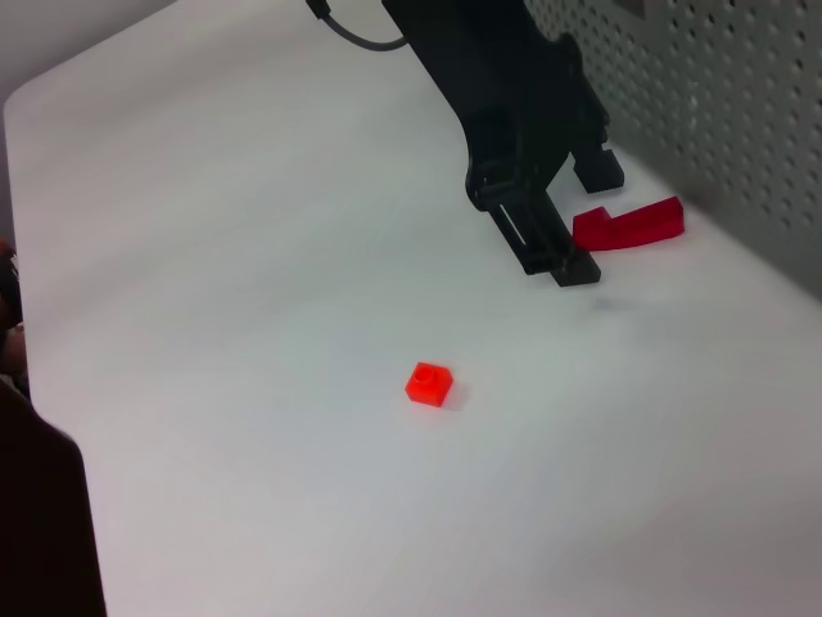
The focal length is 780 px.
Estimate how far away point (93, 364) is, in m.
0.440
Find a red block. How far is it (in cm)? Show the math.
Pixel: (429, 384)
Endpoints: (408, 379), (449, 389)
Span in the image = sqrt((449 - 408)^2 + (389 - 379)^2) = 42 px
Actual span: about 1.9 cm
Depth = focal length * actual span / span in the image = 780 * 1.9 / 42 = 35.3 cm
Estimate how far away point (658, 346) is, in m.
0.331
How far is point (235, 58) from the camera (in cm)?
60.3
